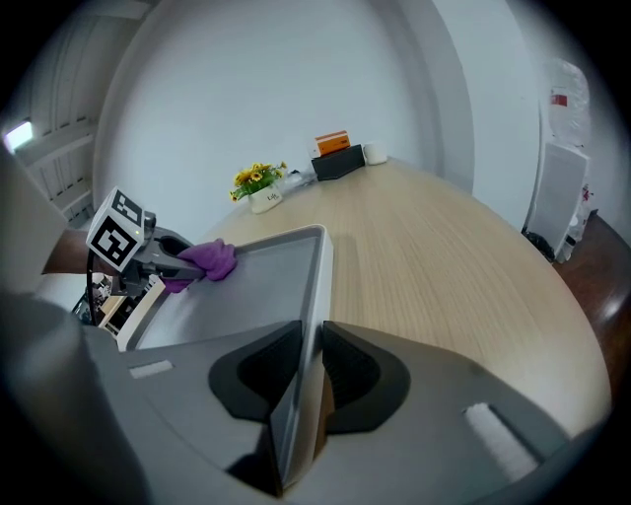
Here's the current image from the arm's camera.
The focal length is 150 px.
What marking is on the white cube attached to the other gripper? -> It has black and white square patterns that look like fiducial markers.
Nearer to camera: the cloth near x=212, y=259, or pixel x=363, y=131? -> cloth near x=212, y=259
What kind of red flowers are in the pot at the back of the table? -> The flowers in the pot are yellow, not red.
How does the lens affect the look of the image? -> Wide fisheye distortion with dark corners.
